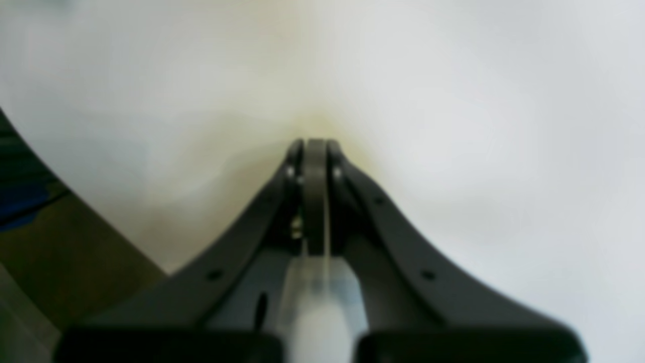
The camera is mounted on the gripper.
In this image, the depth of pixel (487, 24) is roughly 11.3 cm.
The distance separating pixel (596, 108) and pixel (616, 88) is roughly 1.1 cm.
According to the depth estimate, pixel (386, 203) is 8.1 cm from the camera.
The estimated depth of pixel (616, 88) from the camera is 11.6 cm.
